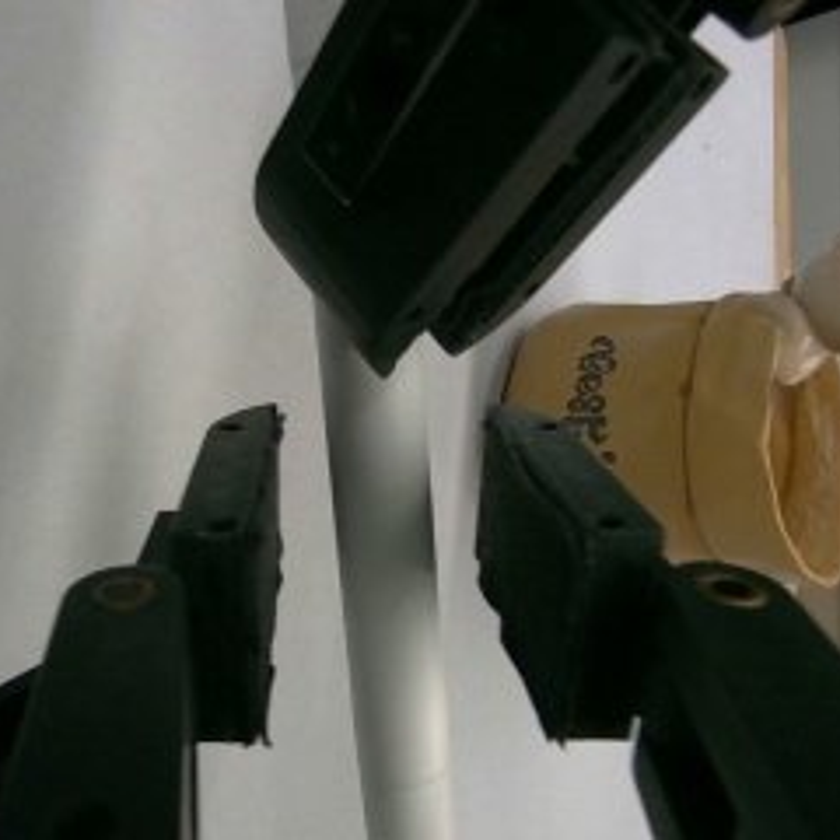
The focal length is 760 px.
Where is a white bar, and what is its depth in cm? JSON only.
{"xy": [372, 407], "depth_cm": 9.3}
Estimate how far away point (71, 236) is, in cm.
14.7
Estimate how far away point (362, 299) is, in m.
0.08
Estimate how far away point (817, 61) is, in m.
1.46
